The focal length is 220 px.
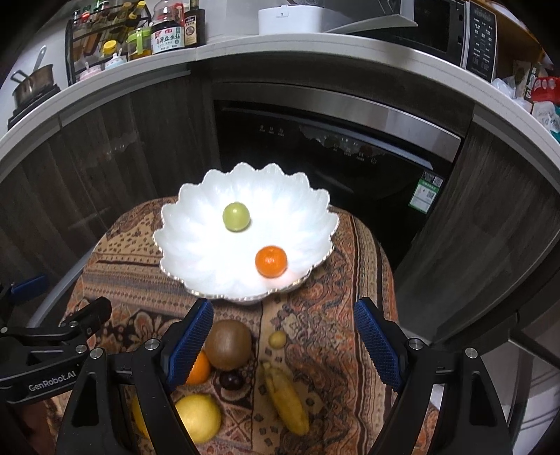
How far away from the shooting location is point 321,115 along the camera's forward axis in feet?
1.242

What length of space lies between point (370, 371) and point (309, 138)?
0.440 m

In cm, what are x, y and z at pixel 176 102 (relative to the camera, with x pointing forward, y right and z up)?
(43.6, -28.2, 36.8)

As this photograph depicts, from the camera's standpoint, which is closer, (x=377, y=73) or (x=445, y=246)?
(x=377, y=73)

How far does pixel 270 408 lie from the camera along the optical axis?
197 millimetres

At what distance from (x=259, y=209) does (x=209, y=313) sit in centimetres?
31.7

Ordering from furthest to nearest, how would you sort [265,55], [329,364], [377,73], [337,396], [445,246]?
1. [445,246]
2. [265,55]
3. [377,73]
4. [329,364]
5. [337,396]

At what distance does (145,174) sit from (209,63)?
0.344m

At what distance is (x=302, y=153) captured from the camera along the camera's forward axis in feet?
1.519

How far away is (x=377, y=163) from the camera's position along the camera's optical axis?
0.375m

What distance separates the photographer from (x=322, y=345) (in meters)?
0.256

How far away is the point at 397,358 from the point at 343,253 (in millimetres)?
300

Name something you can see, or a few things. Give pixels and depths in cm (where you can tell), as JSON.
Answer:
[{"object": "green round fruit", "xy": [235, 216], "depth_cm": 35.6}, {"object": "counter", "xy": [245, 48]}, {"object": "dark grape", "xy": [231, 380], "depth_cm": 20.7}, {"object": "built-in dishwasher", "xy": [335, 139], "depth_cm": 39.4}, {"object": "small banana", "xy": [285, 398], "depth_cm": 18.9}, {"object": "small orange", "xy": [271, 261], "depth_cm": 29.9}]

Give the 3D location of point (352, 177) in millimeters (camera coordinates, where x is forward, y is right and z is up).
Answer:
(432, 149, 135)

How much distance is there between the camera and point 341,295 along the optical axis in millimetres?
304

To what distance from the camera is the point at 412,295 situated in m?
0.531

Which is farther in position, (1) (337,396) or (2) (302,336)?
(2) (302,336)

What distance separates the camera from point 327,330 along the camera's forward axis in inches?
10.45
